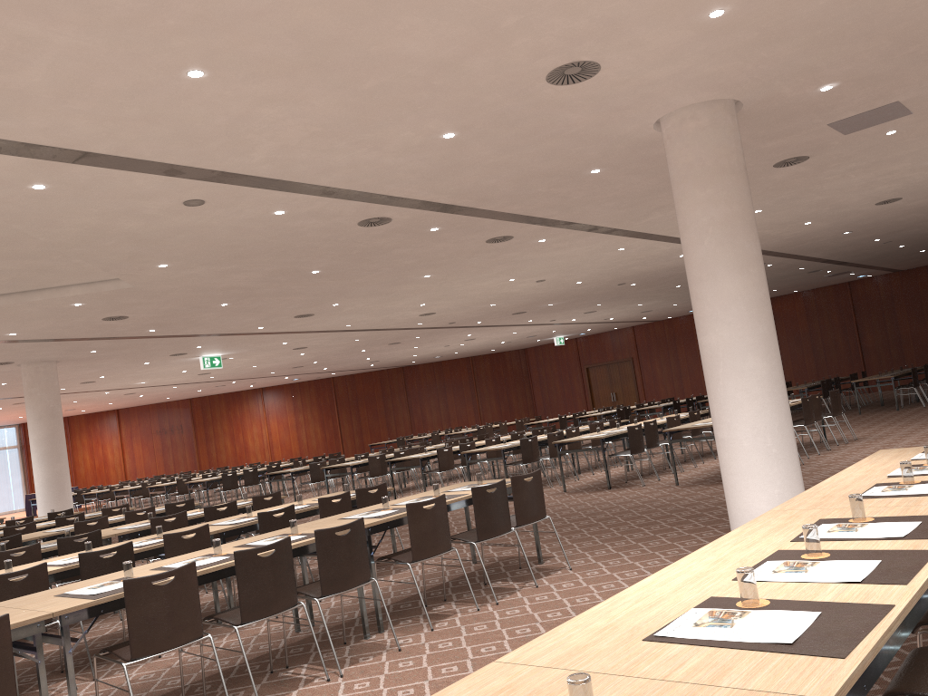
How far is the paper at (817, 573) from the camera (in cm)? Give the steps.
Edge pixels: (753, 571), (871, 571)
Real span: about 41.3 cm
Span in the image = 871 - 753 = 118 px
Focal length: about 800 px
Depth = focal length * real span / span in the image = 800 * 41.3 / 118 = 280.0 cm
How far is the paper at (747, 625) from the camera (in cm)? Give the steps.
Edge pixels: (654, 634), (820, 612)
Real span: about 48.7 cm
Span in the image = sqrt((820 - 654)^2 + (634 - 612)^2) = 167 px
Depth = focal length * real span / span in the image = 800 * 48.7 / 167 = 233.3 cm
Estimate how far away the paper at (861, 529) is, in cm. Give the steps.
Edge pixels: (815, 529), (919, 525)
Real span: about 42.6 cm
Span in the image = sqrt((919 - 815)^2 + (529 - 525)^2) = 104 px
Depth = focal length * real span / span in the image = 800 * 42.6 / 104 = 327.7 cm
